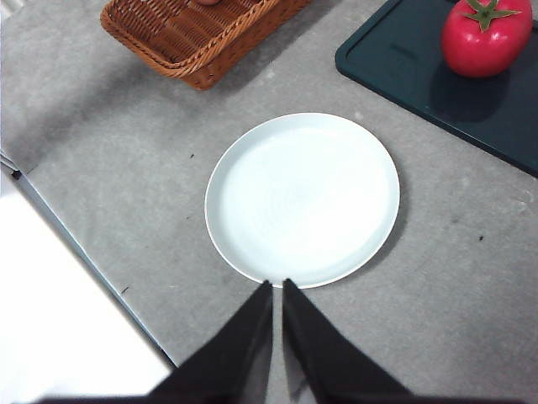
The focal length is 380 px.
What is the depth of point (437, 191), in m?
0.347
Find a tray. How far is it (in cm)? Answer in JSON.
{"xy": [395, 59], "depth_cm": 42.0}
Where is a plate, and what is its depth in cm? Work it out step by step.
Pixel: (252, 151)
Edges: (207, 186), (398, 212)
Span in pixels = sqrt((398 - 207)^2 + (212 - 186)^2) = 193 px
Real span ≈ 18.5 cm
Distance from the camera = focal length * real span / span in pixels = 380 * 18.5 / 193 = 36.4 cm
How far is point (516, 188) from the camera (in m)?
0.333
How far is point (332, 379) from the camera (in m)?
0.070
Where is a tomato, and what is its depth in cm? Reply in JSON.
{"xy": [485, 38], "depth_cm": 33.9}
